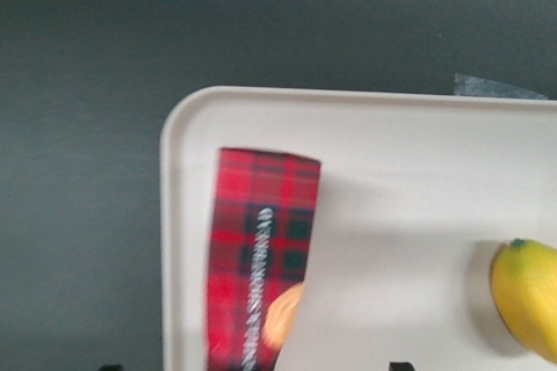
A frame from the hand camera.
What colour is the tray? White
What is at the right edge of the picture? A yellow fruit-like object
In gripper coordinates, how is the tray at pixel (400, 171) offset from the fingertips in centimetres? right 8 centimetres, up 6 centimetres, forward 13 centimetres
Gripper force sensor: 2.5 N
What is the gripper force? 2.5 N
Fingertips to the box at pixel (259, 358): how far in centimetres? about 1 centimetre
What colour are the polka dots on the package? No polka dots; it's plaid.
